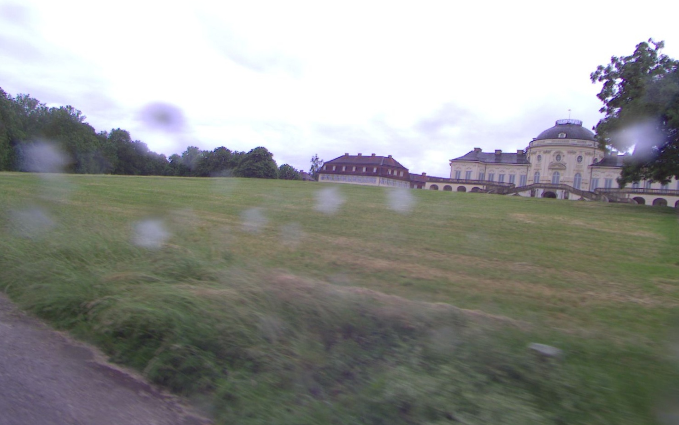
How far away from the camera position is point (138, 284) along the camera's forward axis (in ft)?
18.8

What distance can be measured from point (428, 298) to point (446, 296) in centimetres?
46

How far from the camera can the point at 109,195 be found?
2253 cm

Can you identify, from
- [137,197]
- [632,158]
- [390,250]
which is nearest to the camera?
[390,250]

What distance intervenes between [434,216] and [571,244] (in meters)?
6.53

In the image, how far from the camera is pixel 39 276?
22.2 ft

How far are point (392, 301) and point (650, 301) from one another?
5.17 m

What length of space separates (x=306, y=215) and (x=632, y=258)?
10.8 metres

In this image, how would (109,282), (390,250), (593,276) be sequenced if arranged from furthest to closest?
(390,250) > (593,276) > (109,282)

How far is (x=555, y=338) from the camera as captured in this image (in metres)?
4.79

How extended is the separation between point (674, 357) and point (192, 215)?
15.1 metres

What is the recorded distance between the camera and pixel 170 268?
6.09 metres

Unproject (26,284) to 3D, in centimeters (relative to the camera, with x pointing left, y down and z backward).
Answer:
(466, 104, -690)

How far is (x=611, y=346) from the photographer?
14.9ft

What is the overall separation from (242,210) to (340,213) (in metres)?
3.98

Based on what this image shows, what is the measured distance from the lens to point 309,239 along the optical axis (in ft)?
39.3

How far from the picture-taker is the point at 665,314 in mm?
6399

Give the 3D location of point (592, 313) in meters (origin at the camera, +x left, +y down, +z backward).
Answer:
(-3.60, 1.38, -6.31)

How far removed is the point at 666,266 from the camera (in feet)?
35.2

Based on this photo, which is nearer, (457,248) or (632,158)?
(457,248)

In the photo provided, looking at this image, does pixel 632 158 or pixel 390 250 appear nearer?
pixel 390 250

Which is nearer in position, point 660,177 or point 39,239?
point 39,239

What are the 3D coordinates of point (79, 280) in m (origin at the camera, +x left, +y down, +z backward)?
(3.42, 0.86, -6.08)
